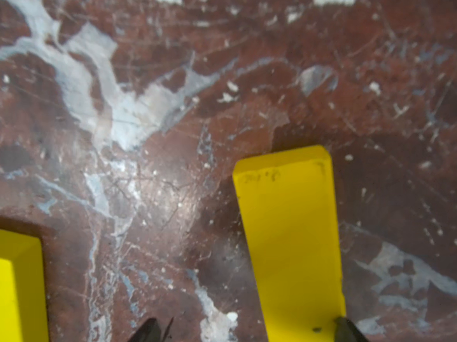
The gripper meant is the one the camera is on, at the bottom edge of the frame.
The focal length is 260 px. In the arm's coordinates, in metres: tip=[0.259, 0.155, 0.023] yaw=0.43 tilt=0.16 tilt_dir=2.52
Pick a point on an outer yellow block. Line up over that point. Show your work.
Outer yellow block: at (293, 260)
Where the gripper would land: (249, 291)
Gap right in the picture ≈ 0.015 m
Gap up in the picture ≈ 0.026 m
Picture right, in the arm's axes = (cos(yaw), sin(yaw)) = (cos(0.43), sin(0.43)) = (0.909, 0.417)
Picture up, in the arm's axes = (-sin(yaw), cos(yaw)) = (-0.417, 0.909)
Move = gap right × picture right + gap up × picture up = 0.015 × (0.909, 0.417) + 0.026 × (-0.417, 0.909) = (0.003, 0.030) m
Target = tip + move = (0.259, 0.155) + (0.003, 0.030) = (0.262, 0.185) m
Distance to move = √(0.003² + 0.030²) = 0.030 m
Lined up already (within 0.02 m)? 0.030 ≥ 0.02, so no
